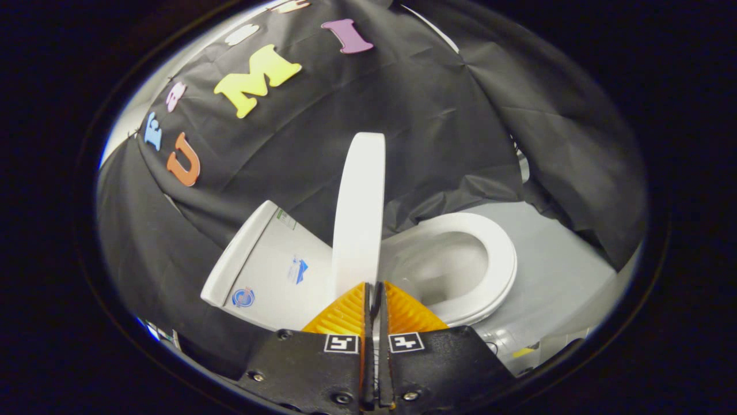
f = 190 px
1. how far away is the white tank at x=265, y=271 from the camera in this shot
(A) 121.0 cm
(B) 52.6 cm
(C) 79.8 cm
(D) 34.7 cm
D
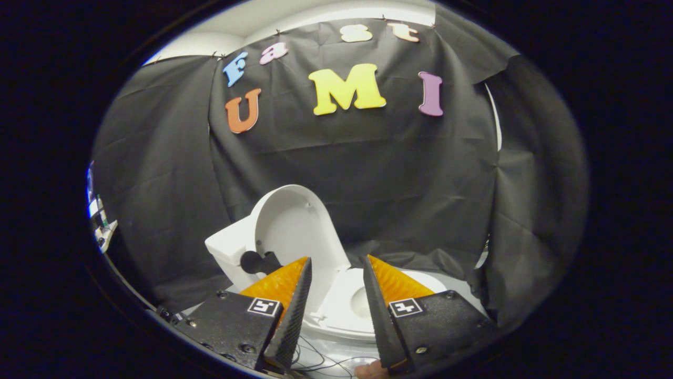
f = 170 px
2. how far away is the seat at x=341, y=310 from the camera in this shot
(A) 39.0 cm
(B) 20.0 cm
A
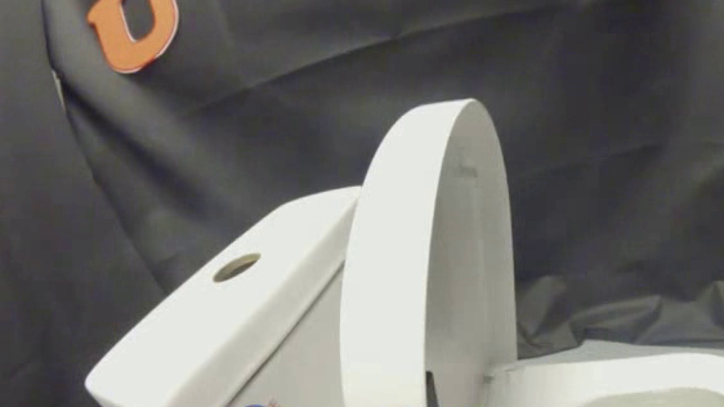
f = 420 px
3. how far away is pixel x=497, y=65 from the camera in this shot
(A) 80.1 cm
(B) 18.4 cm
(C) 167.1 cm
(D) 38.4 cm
A
